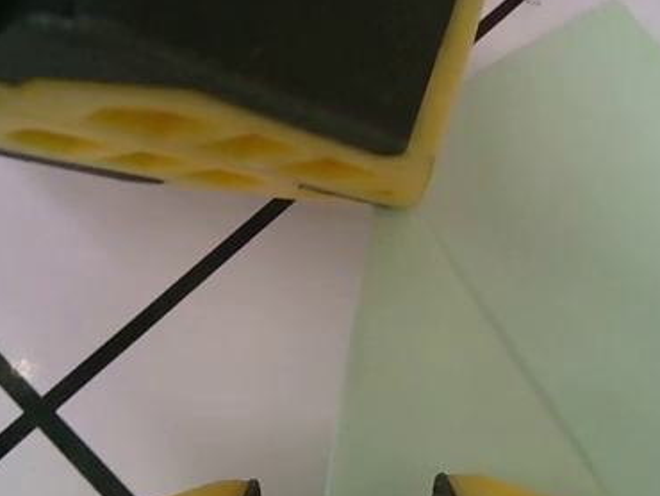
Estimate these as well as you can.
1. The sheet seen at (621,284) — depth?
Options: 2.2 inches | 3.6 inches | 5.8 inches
5.8 inches
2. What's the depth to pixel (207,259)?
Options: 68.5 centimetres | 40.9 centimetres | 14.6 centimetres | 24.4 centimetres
14.6 centimetres
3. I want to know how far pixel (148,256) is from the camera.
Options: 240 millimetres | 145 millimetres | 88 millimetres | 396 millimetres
145 millimetres
